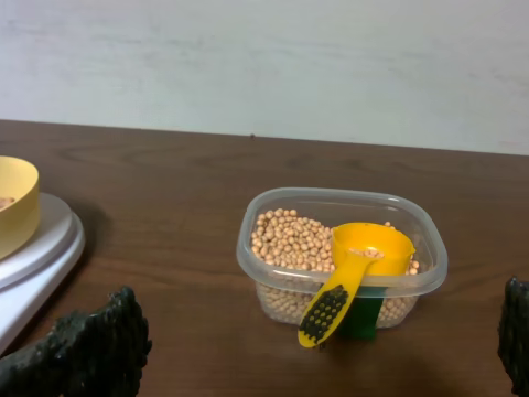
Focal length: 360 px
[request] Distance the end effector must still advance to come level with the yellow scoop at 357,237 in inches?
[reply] The approach depth from the fingertips to the yellow scoop at 357,237 is about 7.7 inches.
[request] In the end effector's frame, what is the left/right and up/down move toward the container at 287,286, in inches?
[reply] The alignment correction needed for the container at 287,286 in gripper coordinates is 0.7 inches to the left and 3.2 inches down.
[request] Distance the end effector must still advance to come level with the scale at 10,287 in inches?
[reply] The approach depth from the fingertips to the scale is about 5.5 inches.
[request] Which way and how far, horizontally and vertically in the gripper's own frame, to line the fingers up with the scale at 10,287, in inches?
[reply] The in-plane displacement from the gripper axis to the scale at 10,287 amounts to 9.0 inches to the left and 4.0 inches down.
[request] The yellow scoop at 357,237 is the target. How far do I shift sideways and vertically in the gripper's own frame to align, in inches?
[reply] The alignment correction needed for the yellow scoop at 357,237 in the tool frame is 1.4 inches to the right and 3.6 inches down.
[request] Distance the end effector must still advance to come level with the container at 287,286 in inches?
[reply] The approach depth from the fingertips to the container at 287,286 is about 4.7 inches.
